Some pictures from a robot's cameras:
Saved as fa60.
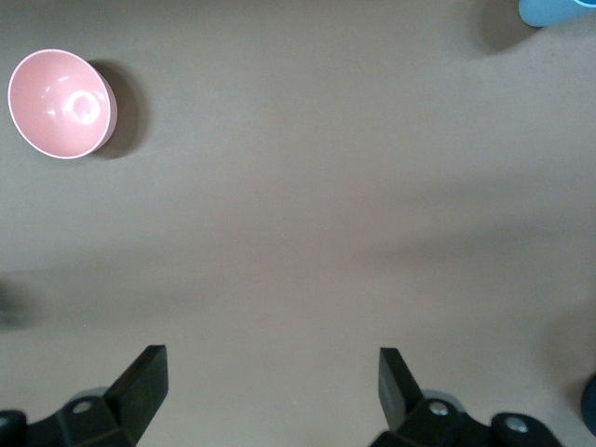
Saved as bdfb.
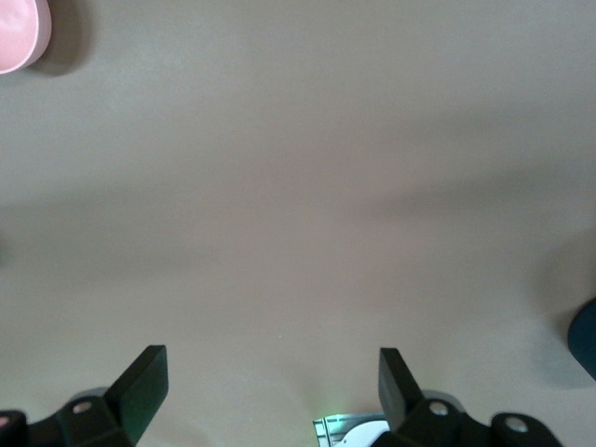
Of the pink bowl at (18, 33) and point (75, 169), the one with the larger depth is point (75, 169).
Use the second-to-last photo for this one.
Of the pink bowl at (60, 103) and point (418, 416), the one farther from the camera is the pink bowl at (60, 103).
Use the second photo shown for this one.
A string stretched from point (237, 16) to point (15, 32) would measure 26.2 centimeters.
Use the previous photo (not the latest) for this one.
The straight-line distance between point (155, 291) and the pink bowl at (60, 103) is 30.3 centimeters.
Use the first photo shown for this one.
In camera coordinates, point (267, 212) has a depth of 53.6 centimeters.
